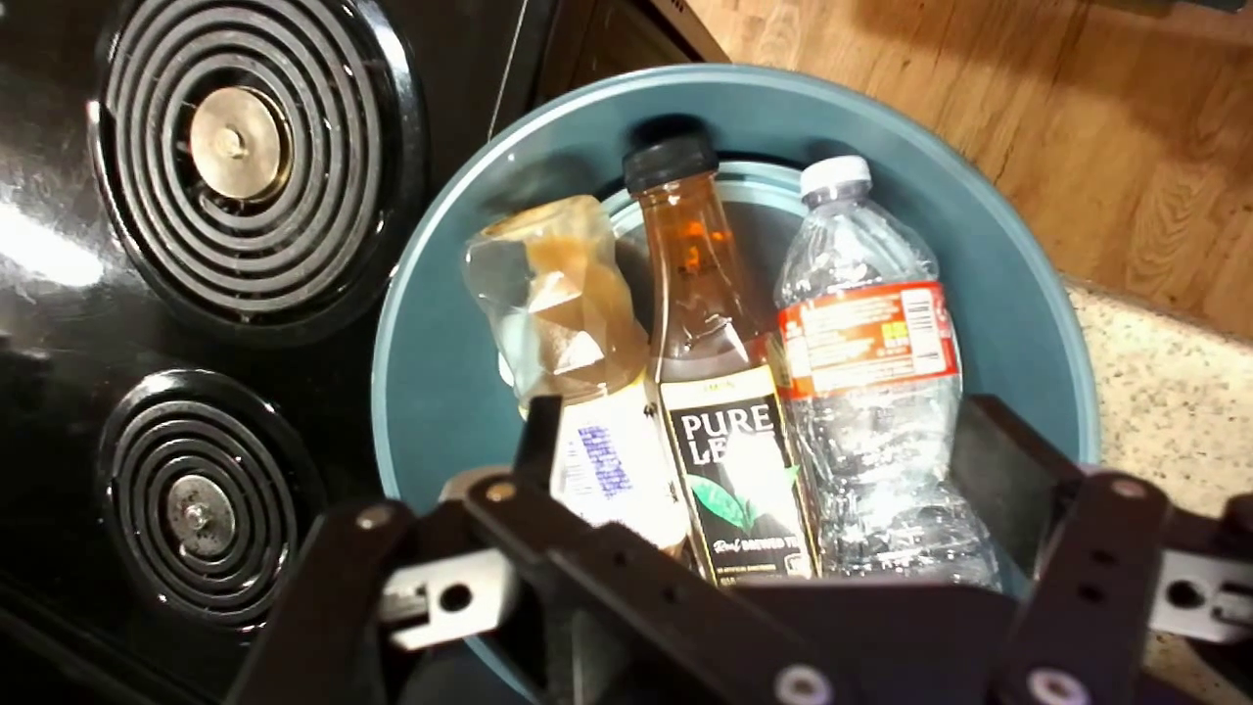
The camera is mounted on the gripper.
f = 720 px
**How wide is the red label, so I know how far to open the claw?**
1.4 inches.

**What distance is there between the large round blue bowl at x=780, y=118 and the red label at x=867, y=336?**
3.6 inches.

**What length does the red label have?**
2.4 inches.

